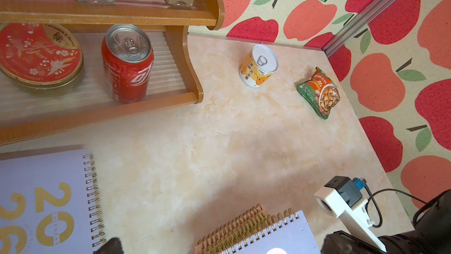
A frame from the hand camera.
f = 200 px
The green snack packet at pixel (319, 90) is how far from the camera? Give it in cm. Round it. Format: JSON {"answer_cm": 56}
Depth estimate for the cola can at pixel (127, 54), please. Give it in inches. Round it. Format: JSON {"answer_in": 10}
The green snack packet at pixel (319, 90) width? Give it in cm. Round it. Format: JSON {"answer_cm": 11}
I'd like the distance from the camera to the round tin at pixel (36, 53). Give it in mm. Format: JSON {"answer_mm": 268}
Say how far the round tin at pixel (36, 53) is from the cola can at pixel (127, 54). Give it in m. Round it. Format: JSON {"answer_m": 0.14}
